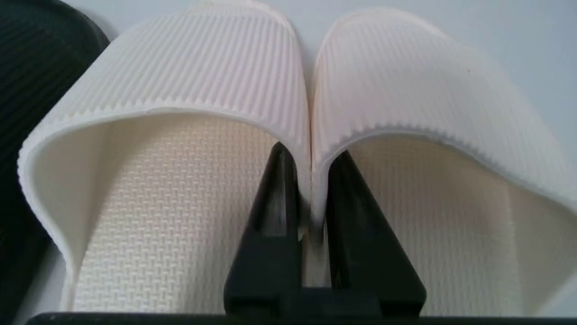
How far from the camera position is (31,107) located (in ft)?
0.45

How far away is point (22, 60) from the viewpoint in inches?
5.91

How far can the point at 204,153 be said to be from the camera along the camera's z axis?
5.36 inches

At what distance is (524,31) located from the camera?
0.661 feet

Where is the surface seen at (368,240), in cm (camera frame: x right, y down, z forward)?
(2.0, 2.0, 7.5)

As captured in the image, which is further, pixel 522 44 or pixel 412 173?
pixel 522 44

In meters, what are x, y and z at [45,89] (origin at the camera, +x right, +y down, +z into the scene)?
(-0.122, -0.036, 0.147)

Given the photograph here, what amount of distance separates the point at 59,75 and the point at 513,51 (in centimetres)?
27.4

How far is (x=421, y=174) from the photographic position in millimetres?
140

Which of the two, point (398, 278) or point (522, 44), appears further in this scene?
point (522, 44)

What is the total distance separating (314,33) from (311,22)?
1.2 cm

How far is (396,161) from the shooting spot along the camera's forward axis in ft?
0.47

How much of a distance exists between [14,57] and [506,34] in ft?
0.96

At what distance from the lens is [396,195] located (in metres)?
0.13

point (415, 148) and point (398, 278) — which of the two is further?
point (415, 148)

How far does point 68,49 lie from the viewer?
0.17 metres

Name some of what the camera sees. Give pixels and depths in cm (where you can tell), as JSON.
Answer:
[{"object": "white slippers", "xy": [180, 99]}, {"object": "ribbed straps", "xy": [424, 81]}, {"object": "black slipper", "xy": [36, 54], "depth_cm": 15.7}]

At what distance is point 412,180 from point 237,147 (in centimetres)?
8.3
